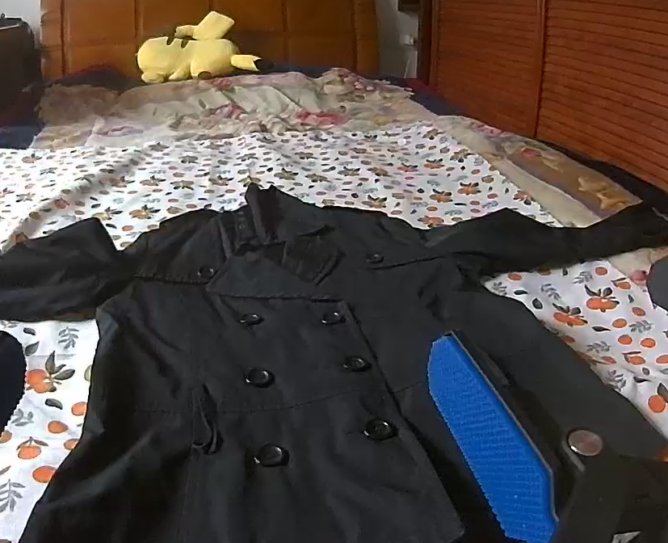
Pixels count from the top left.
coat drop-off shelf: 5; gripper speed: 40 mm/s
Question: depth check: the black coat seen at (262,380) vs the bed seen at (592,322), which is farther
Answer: The bed

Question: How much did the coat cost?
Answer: Can't tell from the photo

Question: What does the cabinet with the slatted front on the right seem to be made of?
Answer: Brown wood

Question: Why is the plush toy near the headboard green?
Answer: The plush toy near the headboard is actually yellow, not green.

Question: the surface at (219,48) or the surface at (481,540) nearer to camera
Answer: The surface at (481,540)

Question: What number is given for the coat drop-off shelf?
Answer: The coat drop-off shelf is number 5.

